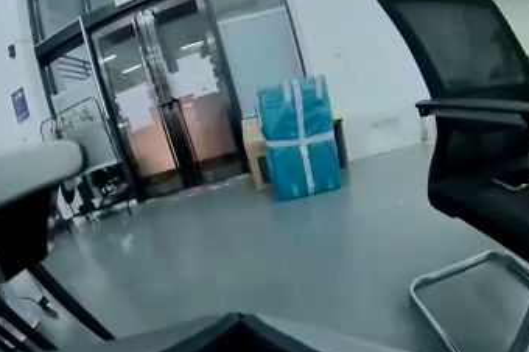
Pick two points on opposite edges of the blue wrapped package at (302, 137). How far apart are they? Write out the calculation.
Real span ≈ 51.9 cm
Edges: (264, 144), (333, 132)
Span in the image = √((333 - 264)² + (144 - 132)²) = 70 px
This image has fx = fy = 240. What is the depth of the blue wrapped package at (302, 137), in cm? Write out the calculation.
Distance = focal length × real span / span in the image = 240 × 51.9 / 70 = 177.9 cm
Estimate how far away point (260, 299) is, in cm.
91.6
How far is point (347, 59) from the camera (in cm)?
222.9
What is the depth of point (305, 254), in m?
1.117
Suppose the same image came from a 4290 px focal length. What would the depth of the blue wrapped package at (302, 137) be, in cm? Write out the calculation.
Distance = focal length × real span / span in the image = 4290 × 51.9 / 70 = 3180.7 cm
